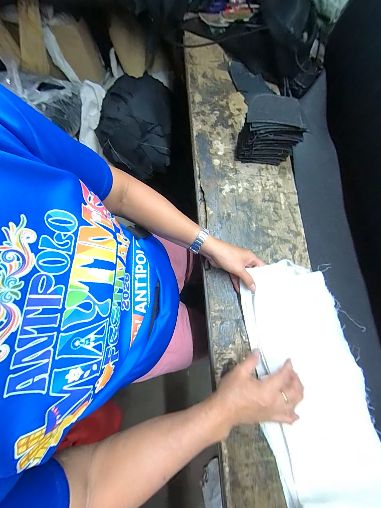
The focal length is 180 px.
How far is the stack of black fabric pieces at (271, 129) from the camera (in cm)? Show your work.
Edges: (271, 93), (271, 165)
Physical size ≈ 16.5 cm
Size in pixels = 165 - 93 = 72 px
Depth = focal length * physical size / size in pixels = 180 * 16.5 / 72 = 41.2 cm
